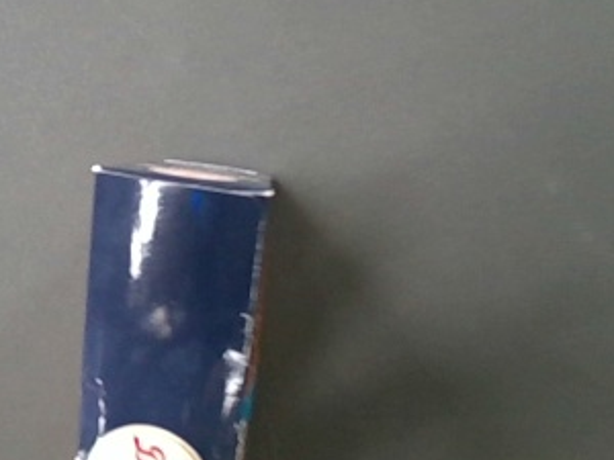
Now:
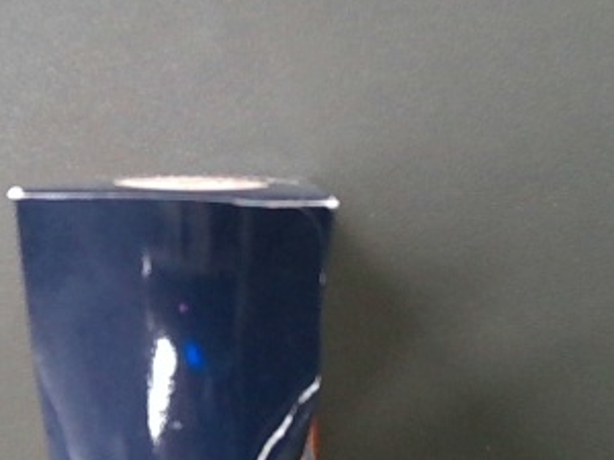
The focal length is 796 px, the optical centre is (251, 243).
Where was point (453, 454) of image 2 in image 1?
[357, 362]
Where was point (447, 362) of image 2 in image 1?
[352, 295]
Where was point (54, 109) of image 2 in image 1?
[65, 114]
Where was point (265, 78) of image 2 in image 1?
[218, 91]
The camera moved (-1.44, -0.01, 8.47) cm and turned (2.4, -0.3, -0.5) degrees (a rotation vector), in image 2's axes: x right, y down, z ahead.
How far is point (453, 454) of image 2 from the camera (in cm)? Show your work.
In image 1: (357, 362)
Lens distortion: small
With the camera's turn undone = (357, 362) rotated by (-2.4, 0.3, 0.5) degrees = (361, 397)
Disparity in x = 361 - 453 = -92 px
Pixels from centre = 361 - 251 = 110 px
Depth = (focal length * move right - pixels from centre * move ahead) / disparity = (796 * (-1.44) - 110 * 8.47) / (-92) = (-1146.24 - 931.7) / (-92) = -2077.94 / (-92) = 22.6 cm
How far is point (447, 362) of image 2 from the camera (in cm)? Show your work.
In image 1: (352, 295)
Lens distortion: small
With the camera's turn undone = (352, 295) rotated by (-2.4, 0.3, 0.5) degrees = (356, 330)
Disparity in x = 356 - 447 = -91 px
Pixels from centre = 356 - 251 = 105 px
Depth = (focal length * move right - pixels from centre * move ahead) / disparity = (796 * (-1.44) - 105 * 8.47) / (-91) = (-1146.24 - 889.35) / (-91) = -2035.59 / (-91) = 22.4 cm
